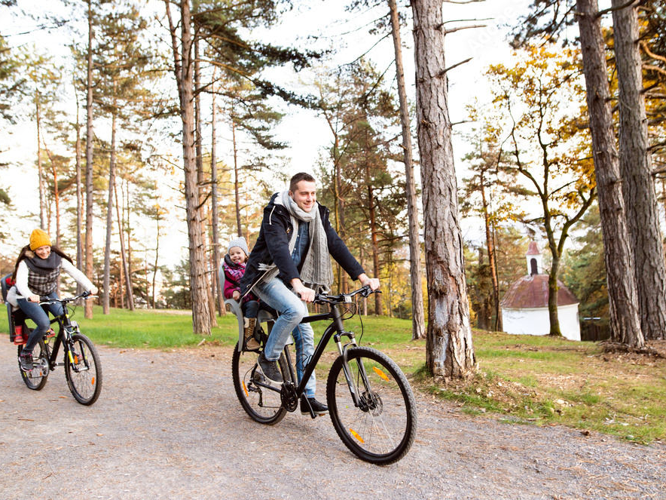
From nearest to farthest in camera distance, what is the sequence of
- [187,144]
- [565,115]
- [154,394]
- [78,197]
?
[154,394] < [187,144] < [565,115] < [78,197]

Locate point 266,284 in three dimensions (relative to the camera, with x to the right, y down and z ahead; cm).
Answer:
(-53, 28, 379)

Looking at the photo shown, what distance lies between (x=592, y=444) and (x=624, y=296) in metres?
5.39

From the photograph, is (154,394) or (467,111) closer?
(154,394)

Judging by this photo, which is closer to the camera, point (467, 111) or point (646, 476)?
point (646, 476)

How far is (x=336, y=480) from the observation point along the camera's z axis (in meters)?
2.94

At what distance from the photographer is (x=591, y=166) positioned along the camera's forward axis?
15.3 meters

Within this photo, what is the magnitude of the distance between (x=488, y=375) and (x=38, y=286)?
5158 millimetres

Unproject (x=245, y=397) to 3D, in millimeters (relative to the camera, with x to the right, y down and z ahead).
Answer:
(-820, 1382, 4416)

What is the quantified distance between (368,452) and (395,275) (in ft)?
91.3

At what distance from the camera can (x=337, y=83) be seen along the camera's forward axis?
49.9ft

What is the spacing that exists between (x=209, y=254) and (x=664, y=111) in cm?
3591

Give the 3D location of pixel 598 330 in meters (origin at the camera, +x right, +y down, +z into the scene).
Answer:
(23.37, 7.09, 41.17)

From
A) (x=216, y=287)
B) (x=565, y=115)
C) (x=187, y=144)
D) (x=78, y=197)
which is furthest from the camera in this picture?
(x=216, y=287)

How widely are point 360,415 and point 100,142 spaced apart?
23470mm

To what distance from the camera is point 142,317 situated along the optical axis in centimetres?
2198

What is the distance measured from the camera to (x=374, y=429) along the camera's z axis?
3.25 metres

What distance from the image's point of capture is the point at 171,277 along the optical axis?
47155 mm

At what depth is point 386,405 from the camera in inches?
118

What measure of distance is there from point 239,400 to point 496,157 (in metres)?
22.5

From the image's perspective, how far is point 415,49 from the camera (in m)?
5.75

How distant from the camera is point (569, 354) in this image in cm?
881

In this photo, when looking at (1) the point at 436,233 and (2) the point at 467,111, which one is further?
(2) the point at 467,111
